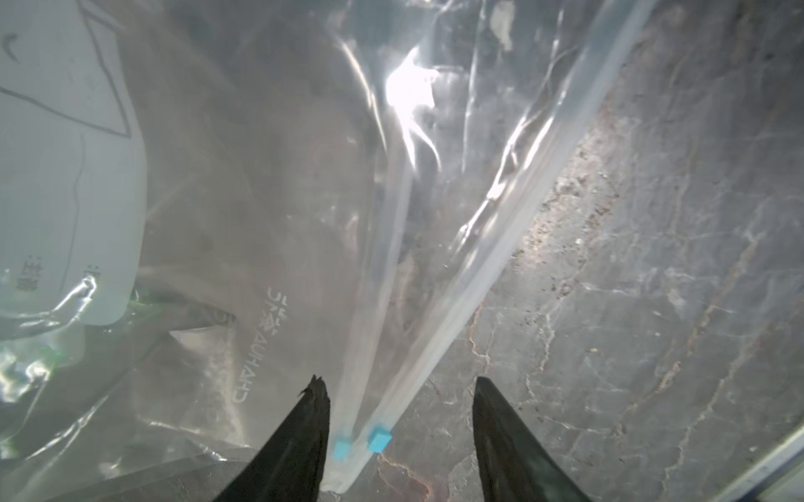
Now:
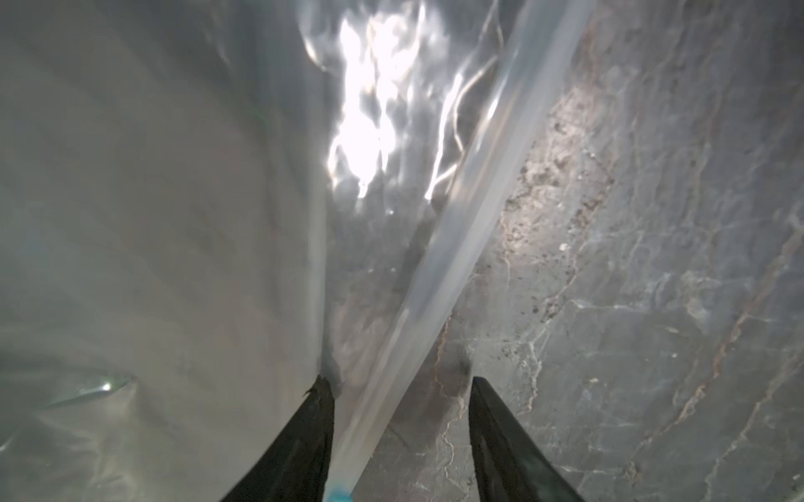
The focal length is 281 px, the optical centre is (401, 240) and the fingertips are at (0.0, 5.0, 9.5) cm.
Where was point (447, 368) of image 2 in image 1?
[481, 330]
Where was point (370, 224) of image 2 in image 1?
[439, 212]
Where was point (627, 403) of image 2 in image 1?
[618, 372]
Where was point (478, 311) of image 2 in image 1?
[510, 286]
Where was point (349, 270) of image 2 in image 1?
[417, 246]
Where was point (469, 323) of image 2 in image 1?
[501, 295]
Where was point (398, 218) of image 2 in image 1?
[462, 209]
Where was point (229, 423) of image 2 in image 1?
[302, 360]
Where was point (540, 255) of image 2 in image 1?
[561, 246]
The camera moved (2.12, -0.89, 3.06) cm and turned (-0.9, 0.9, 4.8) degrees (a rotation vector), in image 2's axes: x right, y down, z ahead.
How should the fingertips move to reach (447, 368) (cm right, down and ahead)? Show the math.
Match in image 1: (481, 330)
Lens distortion: small
Corrected for the turn = (481, 330) rotated by (0.9, -0.9, -4.8) degrees = (483, 318)
Disparity in y = 318 - 368 = -50 px
Pixels from centre = 318 - 240 = 78 px
Depth = (focal length * move down - pixels from centre * move ahead) / disparity = (281 * (-0.89) - 78 * 3.06) / (-50) = (-250.09 - 238.68) / (-50) = -488.77 / (-50) = 9.8 cm
Right of the camera: about 1.6 cm
Down from the camera: about 4.2 cm
From the fingertips = (right, down, depth) - fingertips = (1.6, 4.2, 9.8) - (0.0, 5.0, 9.5) = (1.6, -0.8, 0.3) cm
Between the fingers? maybe
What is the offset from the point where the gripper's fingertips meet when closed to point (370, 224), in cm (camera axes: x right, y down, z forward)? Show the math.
Match in image 1: (439, 212)
Lens distortion: small
Corrected for the turn = (439, 212) rotated by (0.9, -0.9, -4.8) degrees = (432, 205)
Disparity in x = 432 - 370 = 62 px
Pixels from centre = 432 - 401 = 31 px
Depth = (focal length * move right - pixels from centre * move ahead) / disparity = (281 * 2.12 - 31 * 3.06) / 62 = (595.72 - 94.86) / 62 = 500.86 / 62 = 8.1 cm
Right of the camera = (x - centre x) * depth / focal length = (370 - 401) * 8.1 / 281 = -0.9 cm
Down from the camera = (y - centre y) * depth / focal length = (224 - 240) * 8.1 / 281 = -0.5 cm
From the fingertips = (right, down, depth) - fingertips = (-0.9, -0.5, 8.1) - (0.0, 5.0, 9.5) = (-0.9, -5.5, -1.4) cm
Between the fingers? no
